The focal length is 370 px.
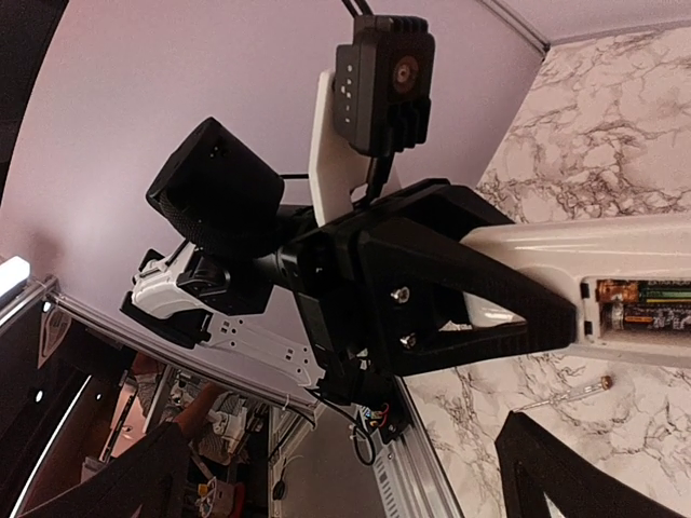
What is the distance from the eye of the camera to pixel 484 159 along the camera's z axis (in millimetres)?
727

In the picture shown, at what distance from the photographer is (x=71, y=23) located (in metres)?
0.533

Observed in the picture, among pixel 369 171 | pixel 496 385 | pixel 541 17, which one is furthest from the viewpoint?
pixel 541 17

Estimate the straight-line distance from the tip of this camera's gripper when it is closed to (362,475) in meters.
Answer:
0.580

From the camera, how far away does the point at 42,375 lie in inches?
140.51

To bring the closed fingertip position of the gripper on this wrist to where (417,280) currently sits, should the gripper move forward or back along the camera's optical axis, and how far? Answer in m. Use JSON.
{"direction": "forward", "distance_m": 0.043}

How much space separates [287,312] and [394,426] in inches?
13.41

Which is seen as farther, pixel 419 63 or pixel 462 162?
pixel 462 162

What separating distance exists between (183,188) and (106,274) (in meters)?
0.690

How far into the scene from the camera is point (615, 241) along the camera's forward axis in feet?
0.280

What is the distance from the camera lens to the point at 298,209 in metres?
0.220

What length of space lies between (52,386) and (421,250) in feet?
17.663

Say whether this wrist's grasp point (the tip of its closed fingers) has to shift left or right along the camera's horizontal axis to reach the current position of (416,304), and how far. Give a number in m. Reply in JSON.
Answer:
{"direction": "right", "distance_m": 0.028}

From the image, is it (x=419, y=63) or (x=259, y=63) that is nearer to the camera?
(x=419, y=63)

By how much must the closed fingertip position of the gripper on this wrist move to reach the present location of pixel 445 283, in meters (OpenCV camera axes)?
(0.035, -0.042, 0.030)

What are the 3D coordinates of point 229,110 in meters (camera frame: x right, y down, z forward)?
(-0.203, -0.274, 0.646)

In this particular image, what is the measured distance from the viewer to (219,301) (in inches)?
10.65

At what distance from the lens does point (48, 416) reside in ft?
11.432

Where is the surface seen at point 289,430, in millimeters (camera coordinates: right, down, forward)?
(-133, 490, 968)

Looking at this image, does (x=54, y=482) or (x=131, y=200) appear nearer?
(x=131, y=200)

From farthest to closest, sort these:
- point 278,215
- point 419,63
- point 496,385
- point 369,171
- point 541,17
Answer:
1. point 541,17
2. point 496,385
3. point 278,215
4. point 369,171
5. point 419,63

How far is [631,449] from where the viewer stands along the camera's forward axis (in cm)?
22.5

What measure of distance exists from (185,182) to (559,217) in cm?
46.1

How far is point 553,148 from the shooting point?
50.1 cm

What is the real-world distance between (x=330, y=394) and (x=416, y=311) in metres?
0.472

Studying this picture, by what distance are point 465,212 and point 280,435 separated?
1.051 metres

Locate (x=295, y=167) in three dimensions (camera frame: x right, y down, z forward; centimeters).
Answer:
(-8.0, -16.9, 69.5)
